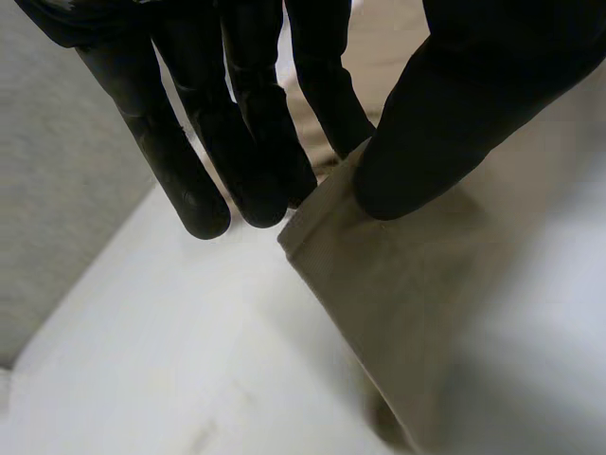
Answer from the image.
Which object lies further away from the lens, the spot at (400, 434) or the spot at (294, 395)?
The spot at (294, 395)
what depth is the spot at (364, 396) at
21.4 centimeters
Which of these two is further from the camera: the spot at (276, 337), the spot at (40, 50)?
The spot at (40, 50)
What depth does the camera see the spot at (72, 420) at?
40.7 centimeters
